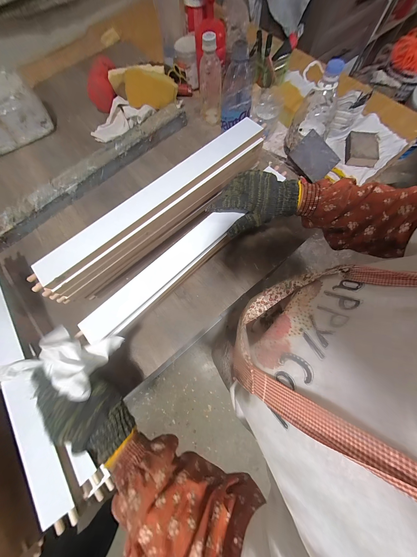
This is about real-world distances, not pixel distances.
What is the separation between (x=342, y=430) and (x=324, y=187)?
327 mm

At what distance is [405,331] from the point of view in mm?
138

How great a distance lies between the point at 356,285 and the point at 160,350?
33.9 centimetres

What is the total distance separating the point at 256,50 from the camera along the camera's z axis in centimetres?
47.2

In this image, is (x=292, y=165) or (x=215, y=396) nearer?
(x=292, y=165)

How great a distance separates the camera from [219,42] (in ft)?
1.556

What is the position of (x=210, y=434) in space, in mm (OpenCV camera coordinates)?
(13, 886, 1019)

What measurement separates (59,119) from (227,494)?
0.946 meters

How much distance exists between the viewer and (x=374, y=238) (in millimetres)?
281

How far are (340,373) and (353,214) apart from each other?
258mm

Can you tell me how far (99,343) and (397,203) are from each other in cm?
48.1

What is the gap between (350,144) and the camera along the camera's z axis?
0.476m

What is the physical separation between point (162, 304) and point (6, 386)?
0.262m

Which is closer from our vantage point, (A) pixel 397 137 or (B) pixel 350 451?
(B) pixel 350 451

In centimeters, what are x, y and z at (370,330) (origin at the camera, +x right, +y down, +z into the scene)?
(14.1, 4.5, 15.6)

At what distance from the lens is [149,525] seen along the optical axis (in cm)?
19.4

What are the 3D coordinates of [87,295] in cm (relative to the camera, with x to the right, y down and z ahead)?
(-23.2, 3.2, 34.4)

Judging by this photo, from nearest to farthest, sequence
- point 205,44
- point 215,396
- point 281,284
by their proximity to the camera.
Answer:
1. point 281,284
2. point 205,44
3. point 215,396

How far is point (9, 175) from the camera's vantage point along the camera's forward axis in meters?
0.503

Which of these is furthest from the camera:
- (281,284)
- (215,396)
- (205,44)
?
(215,396)

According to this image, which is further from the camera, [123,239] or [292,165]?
[292,165]

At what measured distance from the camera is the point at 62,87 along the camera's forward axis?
571 mm

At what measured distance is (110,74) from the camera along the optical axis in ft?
1.573
